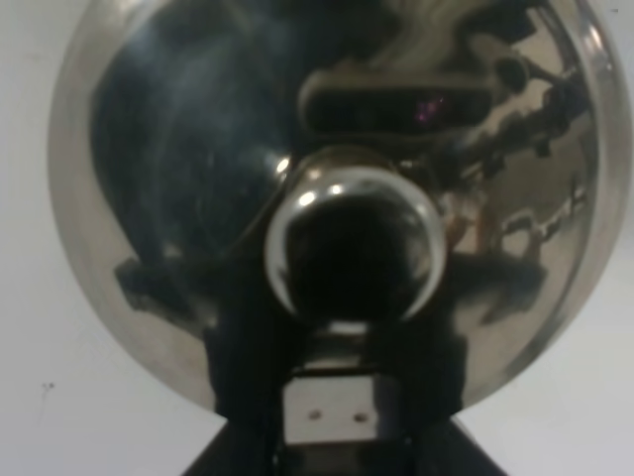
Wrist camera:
Input: Depth reading at the surface at <561, 450>, in cm?
Output: 25.8 centimeters
Input: Based on this photo, what's the distance between the surface at <586, 397> and the surface at <583, 387>, in cm?
Output: 0.5 centimeters
Input: What's the z-distance of the surface at <586, 397> from the camera, in cm?
Output: 24.4 centimeters
Input: Please report the distance between the lens and the surface at <583, 387>. Use cm.
Output: 24.3 centimeters
